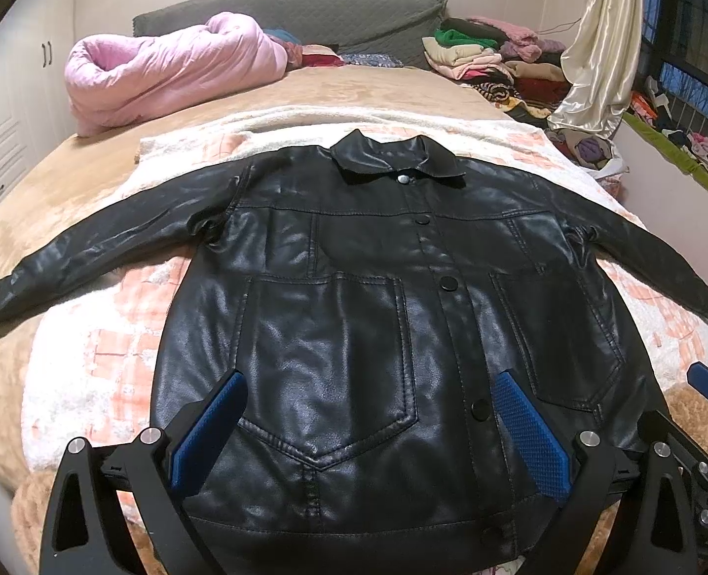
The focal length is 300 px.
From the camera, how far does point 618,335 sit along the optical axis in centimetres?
22.5

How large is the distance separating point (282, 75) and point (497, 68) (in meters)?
1.17

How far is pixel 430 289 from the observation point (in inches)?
10.01

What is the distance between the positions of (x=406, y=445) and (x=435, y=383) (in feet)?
0.16

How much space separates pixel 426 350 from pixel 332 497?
0.407 ft

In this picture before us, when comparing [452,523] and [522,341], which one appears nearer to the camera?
[452,523]

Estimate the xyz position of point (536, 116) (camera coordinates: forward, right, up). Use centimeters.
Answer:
(135.9, 106.5, 102.6)

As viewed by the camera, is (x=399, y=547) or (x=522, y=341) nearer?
(x=399, y=547)

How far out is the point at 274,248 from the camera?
0.29 metres

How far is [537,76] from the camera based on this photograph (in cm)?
123.8

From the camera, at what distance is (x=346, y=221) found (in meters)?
0.33

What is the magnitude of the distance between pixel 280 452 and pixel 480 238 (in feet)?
0.97

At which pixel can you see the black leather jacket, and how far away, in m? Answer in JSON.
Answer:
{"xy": [360, 292], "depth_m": 0.246}

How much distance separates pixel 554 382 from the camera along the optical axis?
0.670ft

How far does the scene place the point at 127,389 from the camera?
0.602ft

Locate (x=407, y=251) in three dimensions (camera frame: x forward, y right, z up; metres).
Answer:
(0.300, 0.054, 0.036)

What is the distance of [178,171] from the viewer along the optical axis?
401 millimetres

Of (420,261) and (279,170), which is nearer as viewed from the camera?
(420,261)
